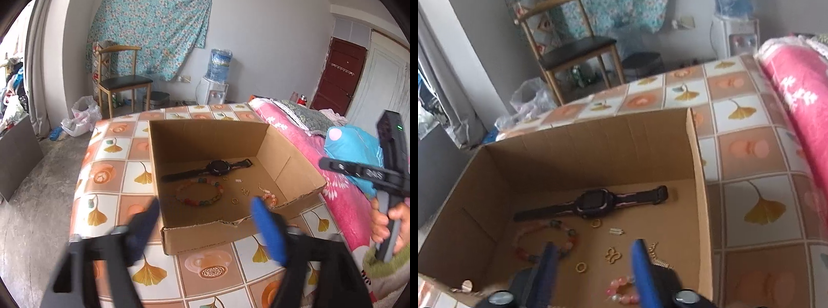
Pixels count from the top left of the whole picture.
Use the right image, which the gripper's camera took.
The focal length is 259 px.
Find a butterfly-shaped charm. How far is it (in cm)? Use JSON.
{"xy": [612, 255], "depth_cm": 29.2}
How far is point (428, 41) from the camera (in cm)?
118.2
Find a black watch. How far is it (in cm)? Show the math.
Location: (589, 204)
Edge pixels: (589, 189), (592, 219)
Size in pixels = sqrt((592 - 589)^2 + (219 - 189)^2) = 30 px
True size: about 4.2 cm
Distance = focal length * true size / size in pixels = 259 * 4.2 / 30 = 36.3 cm
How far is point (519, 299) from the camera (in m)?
0.077
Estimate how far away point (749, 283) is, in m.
0.211
